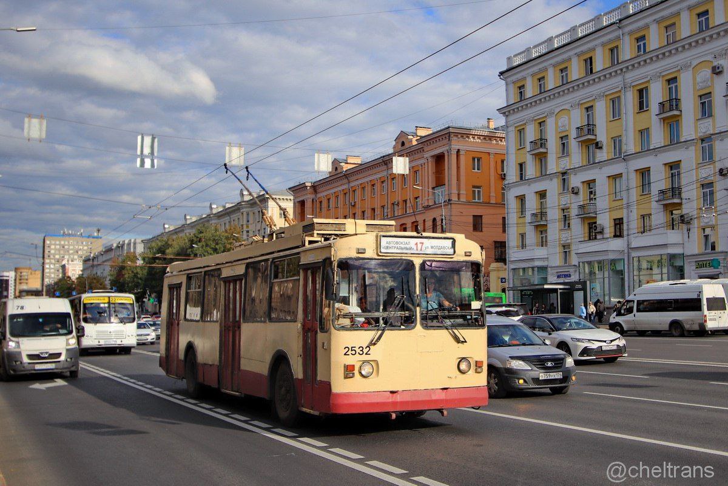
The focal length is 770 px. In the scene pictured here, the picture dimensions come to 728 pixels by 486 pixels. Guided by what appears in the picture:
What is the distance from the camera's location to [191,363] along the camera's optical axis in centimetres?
1535

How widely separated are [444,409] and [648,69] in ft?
140

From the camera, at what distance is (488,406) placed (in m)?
13.1

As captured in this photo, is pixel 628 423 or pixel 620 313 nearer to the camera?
pixel 628 423

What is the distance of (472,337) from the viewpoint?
10266 millimetres

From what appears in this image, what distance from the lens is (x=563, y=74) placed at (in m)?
54.5

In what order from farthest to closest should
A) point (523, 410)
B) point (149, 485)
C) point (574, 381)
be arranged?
point (574, 381)
point (523, 410)
point (149, 485)

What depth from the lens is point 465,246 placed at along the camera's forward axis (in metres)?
10.4

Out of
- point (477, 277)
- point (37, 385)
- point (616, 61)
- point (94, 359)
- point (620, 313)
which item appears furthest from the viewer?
point (616, 61)

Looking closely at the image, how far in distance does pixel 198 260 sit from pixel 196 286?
1.73ft

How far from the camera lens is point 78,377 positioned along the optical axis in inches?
808

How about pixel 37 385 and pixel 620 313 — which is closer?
pixel 37 385

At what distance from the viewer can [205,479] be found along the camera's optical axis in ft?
25.3

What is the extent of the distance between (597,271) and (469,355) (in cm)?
4380

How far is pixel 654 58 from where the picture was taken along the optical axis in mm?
46969

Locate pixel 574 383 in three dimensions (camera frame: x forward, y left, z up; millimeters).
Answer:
(15922, -4343, -2889)

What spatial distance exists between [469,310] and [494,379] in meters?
4.55

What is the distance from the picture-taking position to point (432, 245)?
10164mm

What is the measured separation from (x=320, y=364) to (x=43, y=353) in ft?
41.7

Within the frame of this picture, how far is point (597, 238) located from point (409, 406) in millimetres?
44377

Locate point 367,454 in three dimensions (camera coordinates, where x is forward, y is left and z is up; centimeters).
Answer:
(879, -4, -240)

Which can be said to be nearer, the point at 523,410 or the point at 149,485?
the point at 149,485

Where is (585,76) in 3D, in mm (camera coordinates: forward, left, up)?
(51781, -14898, 11148)
